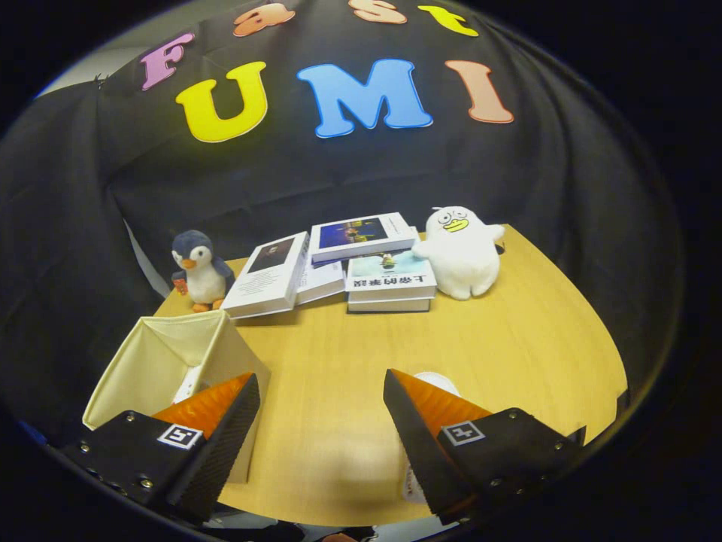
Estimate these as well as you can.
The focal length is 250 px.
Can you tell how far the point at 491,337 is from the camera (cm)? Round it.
39
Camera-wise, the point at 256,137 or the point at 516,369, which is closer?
point at 516,369
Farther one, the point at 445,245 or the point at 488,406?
point at 445,245
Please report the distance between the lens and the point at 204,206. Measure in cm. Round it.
74
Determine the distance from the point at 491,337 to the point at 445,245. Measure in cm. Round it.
22
